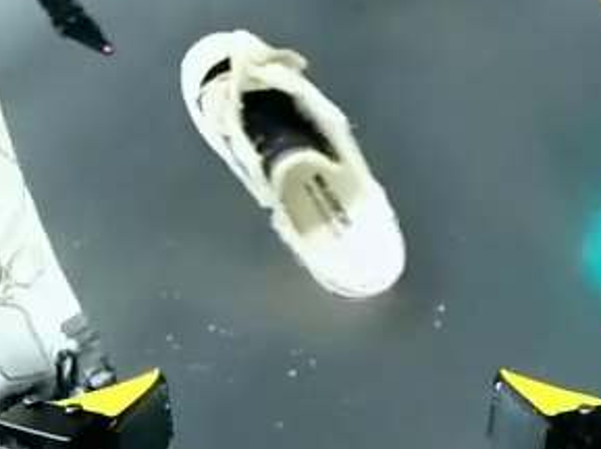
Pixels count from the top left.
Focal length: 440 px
[request] how wide is the shoe, more than 0.042 metres?
1. No 2. Yes
[reply] 2
[request] what is distance of the shoe to the camera
1. 0.536 metres 2. 0.293 metres 3. 0.088 metres 4. 0.161 metres
[reply] 2
